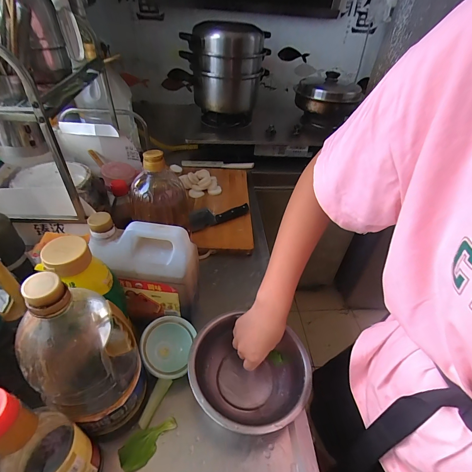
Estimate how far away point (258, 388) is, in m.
0.412
